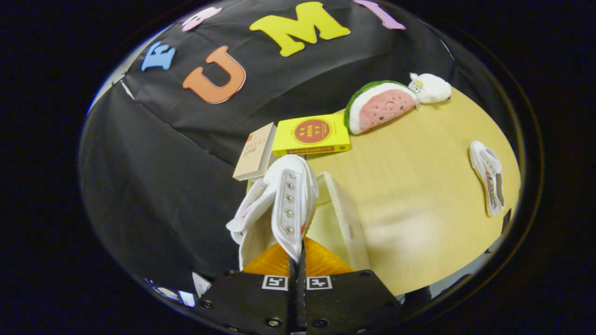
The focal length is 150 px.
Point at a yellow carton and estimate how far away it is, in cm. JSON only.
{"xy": [311, 134], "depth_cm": 50.1}
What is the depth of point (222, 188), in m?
0.873
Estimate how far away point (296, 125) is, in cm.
54.1
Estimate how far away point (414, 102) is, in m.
0.362
